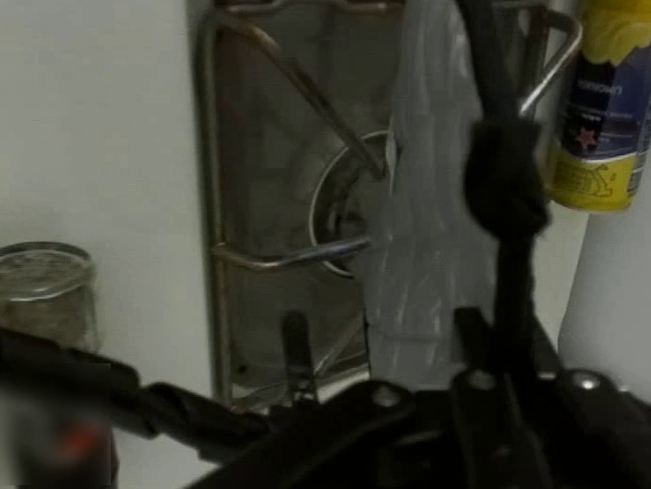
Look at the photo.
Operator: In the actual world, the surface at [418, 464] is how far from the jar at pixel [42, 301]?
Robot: I'd say 7.1 inches.
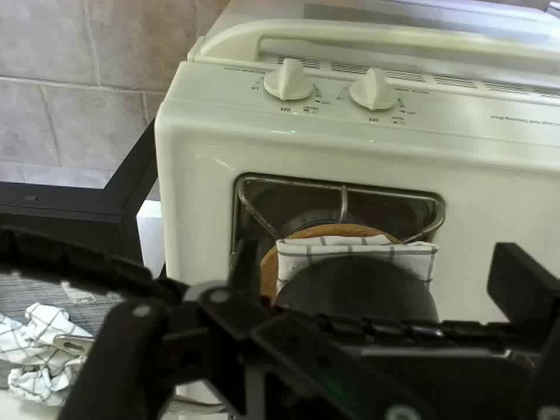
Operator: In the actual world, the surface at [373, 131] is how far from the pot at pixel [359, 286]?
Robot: I'd say 5.9 inches.
